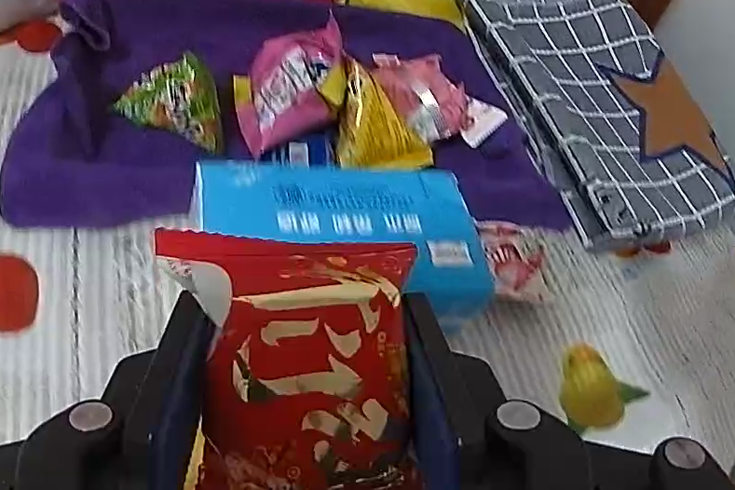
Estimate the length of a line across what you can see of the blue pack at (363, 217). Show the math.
Actual size ≈ 15.3 cm
Edge pixels: (228, 162), (488, 268)
Size in pixels = √((488 - 228)² + (268 - 162)²) = 281 px
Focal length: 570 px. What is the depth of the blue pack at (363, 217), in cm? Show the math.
Depth = focal length · actual size / size in pixels = 570 · 15.3 / 281 = 31.0 cm
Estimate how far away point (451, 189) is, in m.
0.331
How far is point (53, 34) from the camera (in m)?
0.444
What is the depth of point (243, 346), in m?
0.094
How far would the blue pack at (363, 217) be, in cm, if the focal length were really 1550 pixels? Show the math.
Depth = focal length · actual size / size in pixels = 1550 · 15.3 / 281 = 84.4 cm
